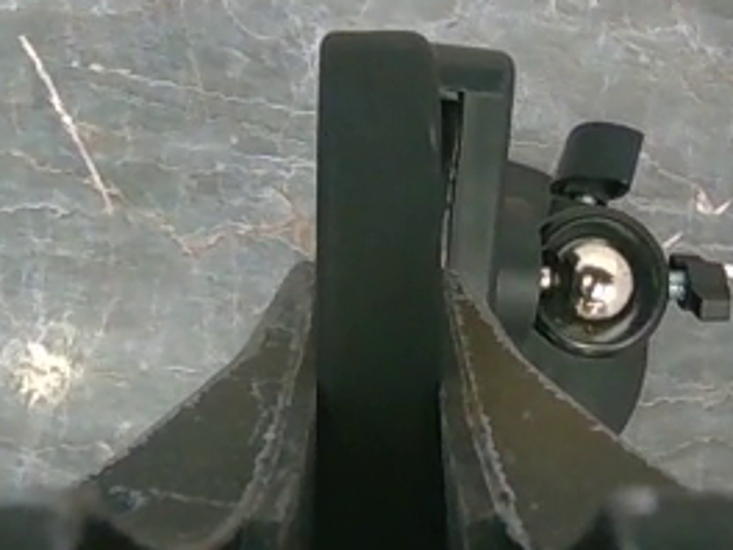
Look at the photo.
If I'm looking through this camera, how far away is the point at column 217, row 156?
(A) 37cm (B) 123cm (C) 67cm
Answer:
A
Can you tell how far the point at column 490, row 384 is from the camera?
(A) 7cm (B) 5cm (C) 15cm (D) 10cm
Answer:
D
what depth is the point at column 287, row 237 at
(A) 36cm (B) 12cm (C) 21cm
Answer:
A
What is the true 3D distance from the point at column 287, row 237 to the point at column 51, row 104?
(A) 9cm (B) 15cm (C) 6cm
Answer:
A
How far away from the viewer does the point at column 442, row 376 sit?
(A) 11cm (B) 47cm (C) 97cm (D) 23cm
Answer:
A
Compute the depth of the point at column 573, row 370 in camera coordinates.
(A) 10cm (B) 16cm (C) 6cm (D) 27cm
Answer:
D
